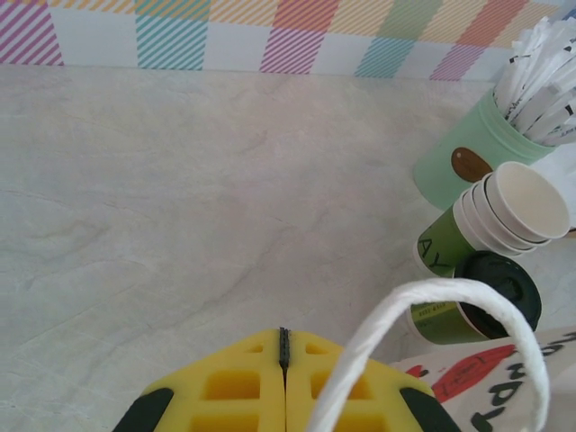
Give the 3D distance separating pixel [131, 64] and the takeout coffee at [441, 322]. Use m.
0.495m

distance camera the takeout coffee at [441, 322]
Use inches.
14.3in

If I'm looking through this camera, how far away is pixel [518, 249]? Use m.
0.350m

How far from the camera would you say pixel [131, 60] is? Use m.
0.465m

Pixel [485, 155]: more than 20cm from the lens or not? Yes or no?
yes

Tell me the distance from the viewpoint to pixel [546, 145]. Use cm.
40.0cm

